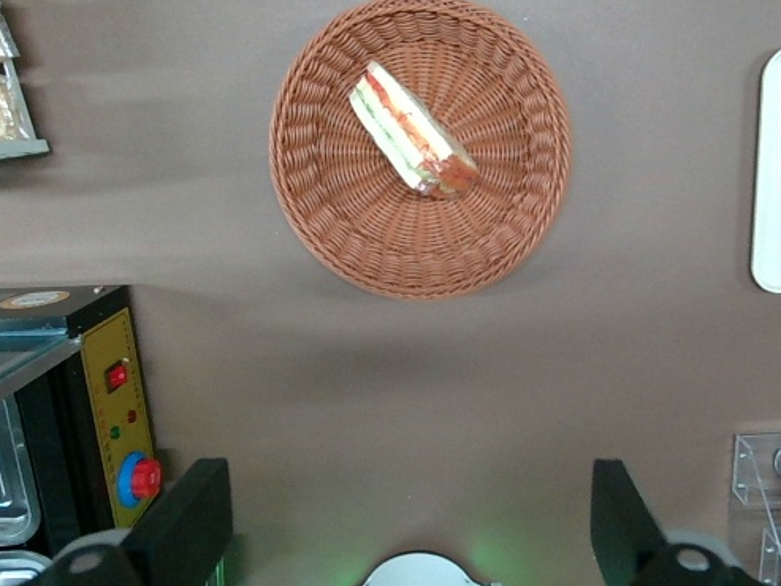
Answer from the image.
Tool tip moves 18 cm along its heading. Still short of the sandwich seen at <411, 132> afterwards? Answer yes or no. yes
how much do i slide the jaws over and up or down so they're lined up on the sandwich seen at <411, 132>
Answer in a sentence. Shift 3.0 cm to the left and 11.1 cm up.
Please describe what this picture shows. The picture shows a view from above of a grey surface holding a brown wicker basket with a wrapped sandwich inside, a black and yellow appliance with a red knob at the left, and dark gripper fingers at the lower edge.
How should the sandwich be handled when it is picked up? It should be grasped gently across its narrow width so that the soft bread is not crushed.
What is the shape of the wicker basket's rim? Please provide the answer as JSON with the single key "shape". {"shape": "round"}
